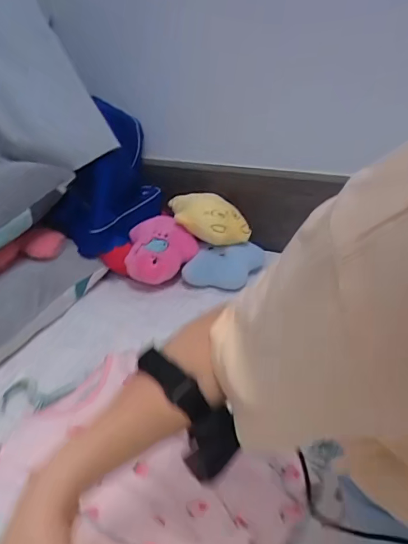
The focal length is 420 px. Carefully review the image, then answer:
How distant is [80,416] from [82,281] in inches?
17.47

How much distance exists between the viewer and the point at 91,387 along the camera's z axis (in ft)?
2.430

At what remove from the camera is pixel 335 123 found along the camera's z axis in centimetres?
99.2

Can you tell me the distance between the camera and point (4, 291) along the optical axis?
36.01 inches

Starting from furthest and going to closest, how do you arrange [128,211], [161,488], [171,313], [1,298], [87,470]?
[128,211], [171,313], [1,298], [161,488], [87,470]

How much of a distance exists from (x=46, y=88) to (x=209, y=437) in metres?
0.844

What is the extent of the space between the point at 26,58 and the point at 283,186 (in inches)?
24.65

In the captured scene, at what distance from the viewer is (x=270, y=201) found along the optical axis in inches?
40.60

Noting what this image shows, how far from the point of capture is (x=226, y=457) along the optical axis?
35.8 cm

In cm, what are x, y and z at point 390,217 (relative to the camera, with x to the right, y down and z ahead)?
(7.4, -2.1, 16.6)

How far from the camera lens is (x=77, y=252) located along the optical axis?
1044mm

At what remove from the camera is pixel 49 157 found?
1034 mm

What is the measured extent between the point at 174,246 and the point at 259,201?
238 mm

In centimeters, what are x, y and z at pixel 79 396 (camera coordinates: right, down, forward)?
(-21.6, 21.5, 72.8)

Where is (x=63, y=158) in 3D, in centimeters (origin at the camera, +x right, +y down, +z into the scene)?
(-34.5, -27.6, 102.9)

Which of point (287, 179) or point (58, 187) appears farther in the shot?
point (287, 179)

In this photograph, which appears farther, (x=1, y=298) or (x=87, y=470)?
(x=1, y=298)

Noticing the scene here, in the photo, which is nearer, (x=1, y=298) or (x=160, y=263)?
(x=1, y=298)

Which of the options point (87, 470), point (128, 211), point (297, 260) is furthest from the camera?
point (128, 211)

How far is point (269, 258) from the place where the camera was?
3.823 feet

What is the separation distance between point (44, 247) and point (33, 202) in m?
0.135

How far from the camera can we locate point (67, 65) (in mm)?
891

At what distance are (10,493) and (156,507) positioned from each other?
7.58 inches
